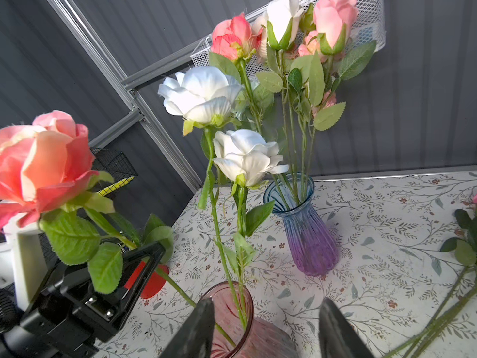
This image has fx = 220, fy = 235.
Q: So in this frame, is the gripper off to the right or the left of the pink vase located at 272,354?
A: Left
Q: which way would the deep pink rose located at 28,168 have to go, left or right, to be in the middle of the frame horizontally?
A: Right
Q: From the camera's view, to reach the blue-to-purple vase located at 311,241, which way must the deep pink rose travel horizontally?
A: Right
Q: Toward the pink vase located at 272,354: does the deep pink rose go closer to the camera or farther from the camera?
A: Farther
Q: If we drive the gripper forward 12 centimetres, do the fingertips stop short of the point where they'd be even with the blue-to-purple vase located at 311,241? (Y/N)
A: Y
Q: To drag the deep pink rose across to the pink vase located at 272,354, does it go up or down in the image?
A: Down
